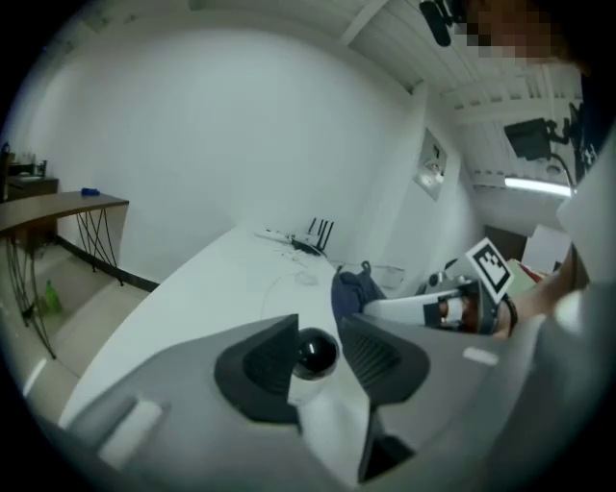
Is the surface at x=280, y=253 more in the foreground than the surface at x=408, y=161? Yes.
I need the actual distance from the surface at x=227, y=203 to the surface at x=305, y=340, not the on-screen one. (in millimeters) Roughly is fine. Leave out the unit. 935
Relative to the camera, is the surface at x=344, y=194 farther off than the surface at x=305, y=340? Yes.
